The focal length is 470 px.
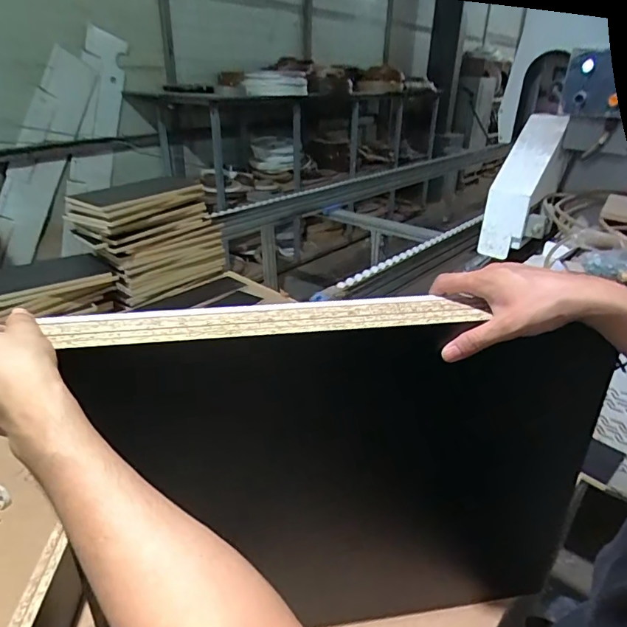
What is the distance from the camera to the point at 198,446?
2.040ft

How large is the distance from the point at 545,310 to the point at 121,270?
1.220 m

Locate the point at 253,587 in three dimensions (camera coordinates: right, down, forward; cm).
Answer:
(-3.6, 16.6, 28.4)

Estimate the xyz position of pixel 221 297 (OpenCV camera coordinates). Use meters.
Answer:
(-0.299, -0.052, 1.529)

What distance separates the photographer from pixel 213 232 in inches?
64.90

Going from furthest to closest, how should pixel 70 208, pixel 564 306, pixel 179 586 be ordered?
pixel 70 208 → pixel 564 306 → pixel 179 586

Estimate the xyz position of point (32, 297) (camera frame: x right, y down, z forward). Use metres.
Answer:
(-0.715, -0.040, 1.193)

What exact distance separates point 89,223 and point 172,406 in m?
0.903

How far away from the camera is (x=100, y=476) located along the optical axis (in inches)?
11.85

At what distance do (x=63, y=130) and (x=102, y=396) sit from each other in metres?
2.261

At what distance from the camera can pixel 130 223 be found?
1330 millimetres

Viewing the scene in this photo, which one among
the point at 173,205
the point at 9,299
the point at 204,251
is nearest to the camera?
the point at 9,299

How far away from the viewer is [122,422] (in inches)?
22.60

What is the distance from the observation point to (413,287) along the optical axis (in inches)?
69.19

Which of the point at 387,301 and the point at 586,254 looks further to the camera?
the point at 586,254

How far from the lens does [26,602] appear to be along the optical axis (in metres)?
0.532

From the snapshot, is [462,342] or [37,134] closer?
[462,342]

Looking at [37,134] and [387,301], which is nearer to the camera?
[387,301]

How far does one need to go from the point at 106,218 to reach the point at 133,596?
3.853 feet

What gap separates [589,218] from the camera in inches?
64.18

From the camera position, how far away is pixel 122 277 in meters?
1.344

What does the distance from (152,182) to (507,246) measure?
1089 millimetres

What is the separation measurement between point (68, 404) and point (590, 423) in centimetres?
74.8
